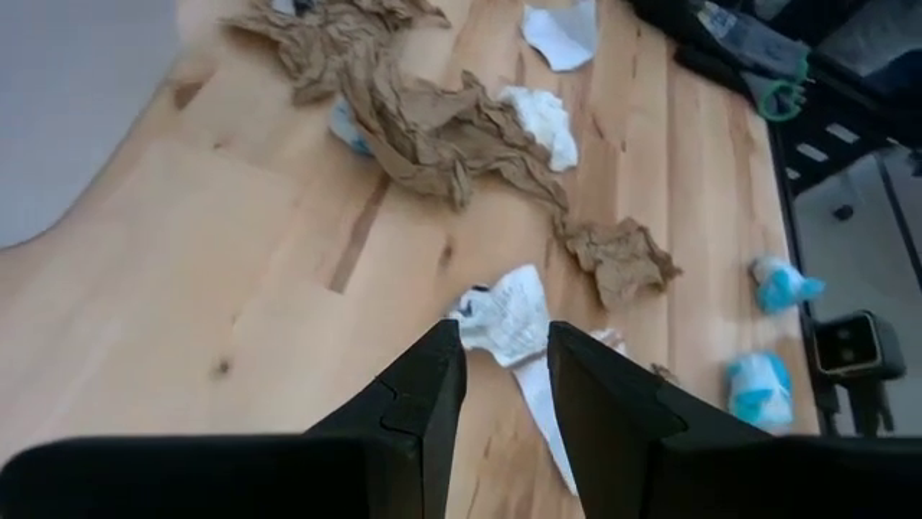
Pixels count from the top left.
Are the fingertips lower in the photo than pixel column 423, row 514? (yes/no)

No.

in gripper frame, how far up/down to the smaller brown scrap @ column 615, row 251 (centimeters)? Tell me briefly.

The gripper should go 5.4 cm down.

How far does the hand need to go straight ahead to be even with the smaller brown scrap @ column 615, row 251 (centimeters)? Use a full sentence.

Ignoring sideways offset, the smaller brown scrap @ column 615, row 251 is ahead of the fingertips along the gripper's pointing direction by 23.3 cm.

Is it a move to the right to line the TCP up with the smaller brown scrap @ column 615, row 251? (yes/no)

yes

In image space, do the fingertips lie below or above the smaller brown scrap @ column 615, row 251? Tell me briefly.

The fingertips appear below the smaller brown scrap @ column 615, row 251 in the shot.

